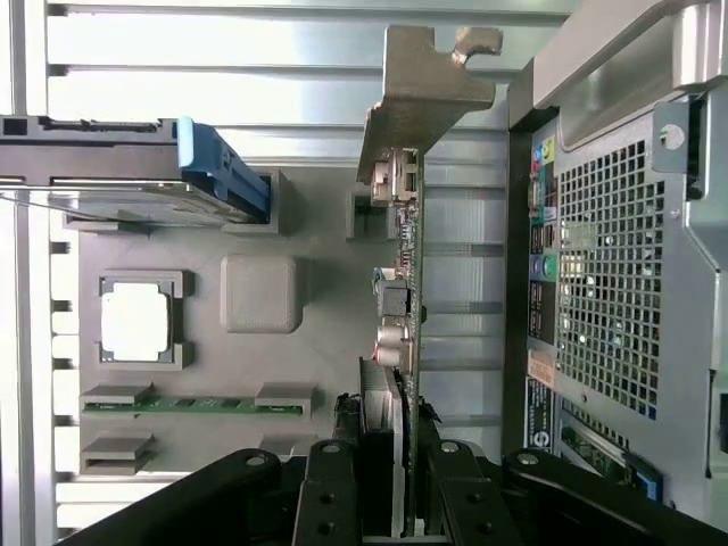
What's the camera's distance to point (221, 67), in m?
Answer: About 0.303 meters from the camera.
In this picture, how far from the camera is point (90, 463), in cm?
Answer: That's 28.2 centimeters.
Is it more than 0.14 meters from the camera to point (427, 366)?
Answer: Yes.
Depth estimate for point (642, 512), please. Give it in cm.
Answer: It's about 8.2 centimeters away.
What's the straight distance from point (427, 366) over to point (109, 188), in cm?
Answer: I'd say 22.6 centimeters.
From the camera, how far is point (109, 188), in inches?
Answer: It's about 6.0 inches away.
